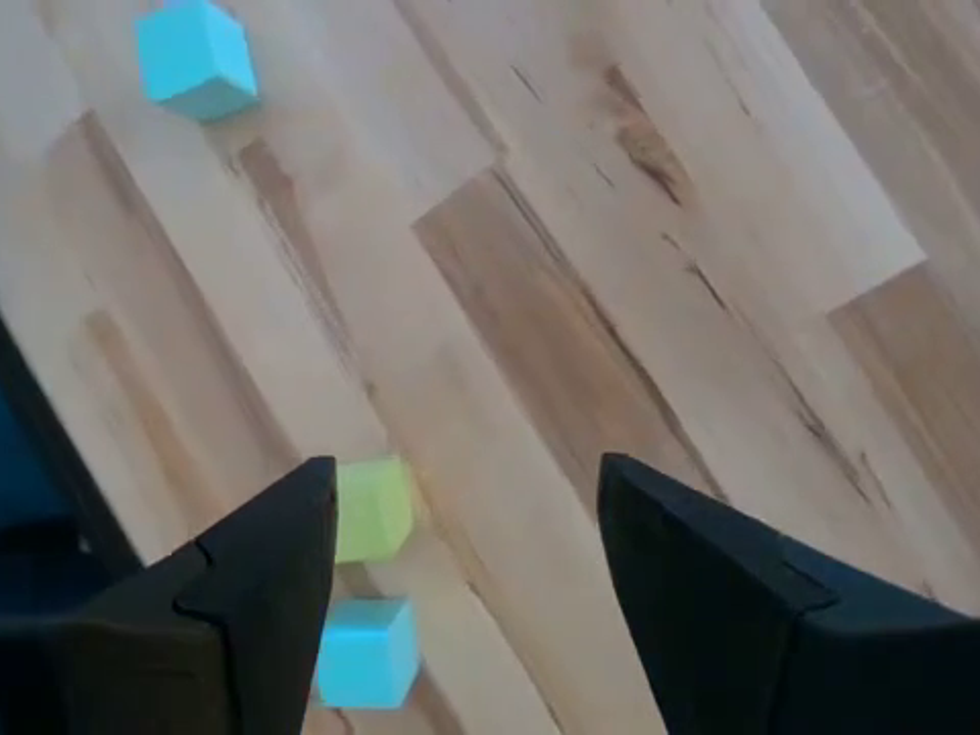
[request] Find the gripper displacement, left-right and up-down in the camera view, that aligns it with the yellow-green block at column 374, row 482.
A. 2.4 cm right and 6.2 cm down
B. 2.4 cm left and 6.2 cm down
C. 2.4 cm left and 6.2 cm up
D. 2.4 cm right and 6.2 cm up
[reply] B. 2.4 cm left and 6.2 cm down
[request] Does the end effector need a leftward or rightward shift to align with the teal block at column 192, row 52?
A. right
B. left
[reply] B. left
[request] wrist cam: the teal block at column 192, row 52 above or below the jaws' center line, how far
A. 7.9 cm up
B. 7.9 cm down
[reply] A. 7.9 cm up
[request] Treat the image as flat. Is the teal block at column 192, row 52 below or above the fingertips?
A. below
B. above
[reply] B. above
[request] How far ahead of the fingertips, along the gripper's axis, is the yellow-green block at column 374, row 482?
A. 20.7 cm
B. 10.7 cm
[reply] B. 10.7 cm
